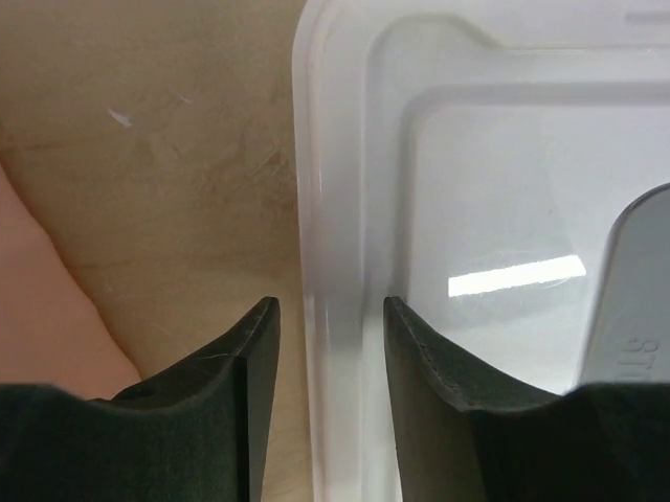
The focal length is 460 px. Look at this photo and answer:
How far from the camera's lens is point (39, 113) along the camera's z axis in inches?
5.74

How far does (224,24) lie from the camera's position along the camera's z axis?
0.433 feet

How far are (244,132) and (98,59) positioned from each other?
0.05 metres

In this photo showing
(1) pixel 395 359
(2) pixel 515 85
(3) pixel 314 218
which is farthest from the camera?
(3) pixel 314 218

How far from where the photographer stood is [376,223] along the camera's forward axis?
0.494ft

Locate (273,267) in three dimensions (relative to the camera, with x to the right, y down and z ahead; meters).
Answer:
(-0.022, 0.006, 0.162)

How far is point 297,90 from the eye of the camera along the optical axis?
138 mm

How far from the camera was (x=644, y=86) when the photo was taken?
0.420 ft

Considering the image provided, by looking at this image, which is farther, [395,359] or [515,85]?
[515,85]

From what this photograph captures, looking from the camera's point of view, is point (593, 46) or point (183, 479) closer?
point (183, 479)

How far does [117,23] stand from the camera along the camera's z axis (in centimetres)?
13.4

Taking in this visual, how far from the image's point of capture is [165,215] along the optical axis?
0.16 metres

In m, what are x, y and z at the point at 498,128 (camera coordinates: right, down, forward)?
(0.049, -0.037, 0.135)

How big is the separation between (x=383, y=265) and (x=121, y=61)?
0.341 feet

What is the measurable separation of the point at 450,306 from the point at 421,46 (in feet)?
0.28

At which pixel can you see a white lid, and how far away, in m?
[512,209], 0.144 m

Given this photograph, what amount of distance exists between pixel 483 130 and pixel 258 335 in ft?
0.29

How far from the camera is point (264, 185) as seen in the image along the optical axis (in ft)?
0.49
